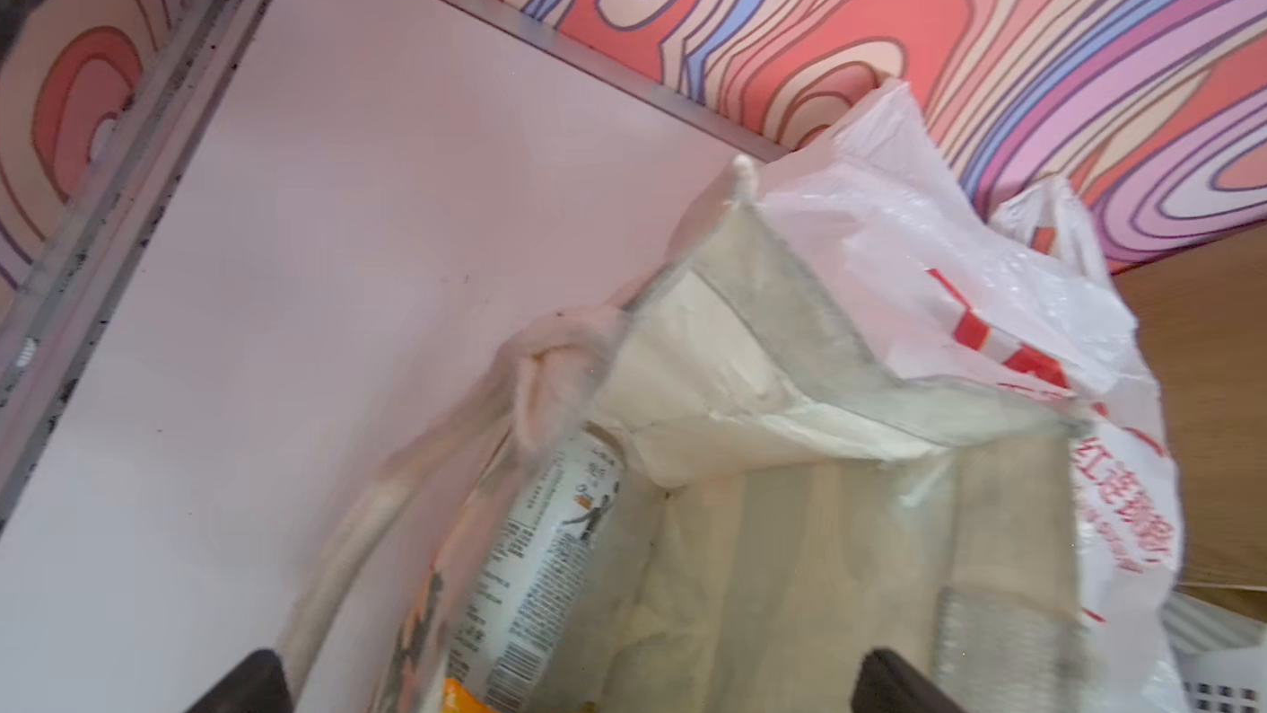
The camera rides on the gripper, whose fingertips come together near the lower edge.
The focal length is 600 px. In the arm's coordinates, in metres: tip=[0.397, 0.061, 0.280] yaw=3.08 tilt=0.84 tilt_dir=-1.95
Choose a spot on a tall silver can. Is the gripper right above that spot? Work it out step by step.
Tall silver can: pixel (544, 554)
Going straight down, the gripper lands at: (405, 600)
Error right in the picture: about 0.065 m
Error up in the picture: about 0.022 m
Picture right, in the arm's axes = (cos(yaw), sin(yaw)) = (cos(3.08), sin(3.08)) = (-0.998, 0.062)
Picture up, in the arm's axes = (-sin(yaw), cos(yaw)) = (-0.062, -0.998)
Move = error right * picture right + error up * picture up = 0.065 * (-0.998, 0.062) + 0.022 * (-0.062, -0.998) = (-0.066, -0.018) m
Target = tip + move = (0.397, 0.061) + (-0.066, -0.018) = (0.331, 0.043) m
Length of the move = sqrt((-0.066)^2 + (-0.018)^2) = 0.068 m
Lined up (within 0.02 m)? 0.068 >= 0.02, so no
